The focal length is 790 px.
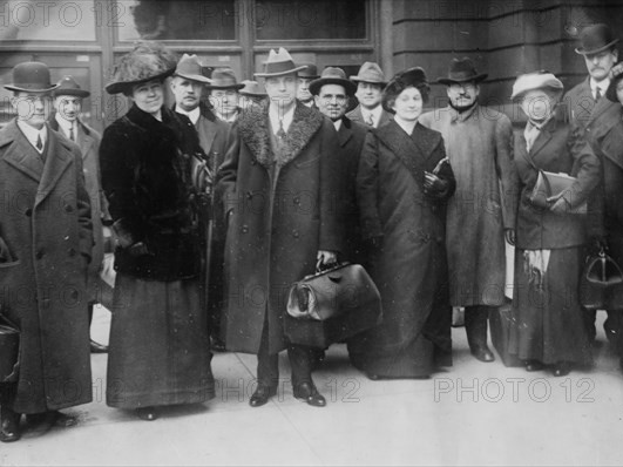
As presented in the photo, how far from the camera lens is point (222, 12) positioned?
8.68 m

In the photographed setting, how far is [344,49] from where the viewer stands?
915 cm

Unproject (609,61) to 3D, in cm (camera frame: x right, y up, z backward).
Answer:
(223, 129, -587)

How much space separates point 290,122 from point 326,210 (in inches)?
23.8

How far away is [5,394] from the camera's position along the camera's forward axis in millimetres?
4389

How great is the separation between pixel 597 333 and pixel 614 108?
201cm

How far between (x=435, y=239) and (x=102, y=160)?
2322mm

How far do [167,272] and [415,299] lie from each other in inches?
69.1

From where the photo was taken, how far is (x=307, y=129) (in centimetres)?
494

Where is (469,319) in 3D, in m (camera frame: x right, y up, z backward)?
(1.18, -0.64, -5.85)

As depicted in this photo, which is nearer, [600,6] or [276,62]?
[276,62]

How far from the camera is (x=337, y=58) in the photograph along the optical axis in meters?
9.19

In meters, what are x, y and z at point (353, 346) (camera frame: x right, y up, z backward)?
(0.30, -0.80, -5.55)

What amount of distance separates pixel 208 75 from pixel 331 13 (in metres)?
2.57

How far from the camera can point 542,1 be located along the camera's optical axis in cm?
768

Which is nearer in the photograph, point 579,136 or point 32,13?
point 579,136

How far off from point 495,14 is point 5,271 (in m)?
6.15

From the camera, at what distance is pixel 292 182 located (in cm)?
494

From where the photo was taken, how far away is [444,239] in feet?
18.1

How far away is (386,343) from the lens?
5.39 metres

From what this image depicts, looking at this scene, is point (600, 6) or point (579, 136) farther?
point (600, 6)
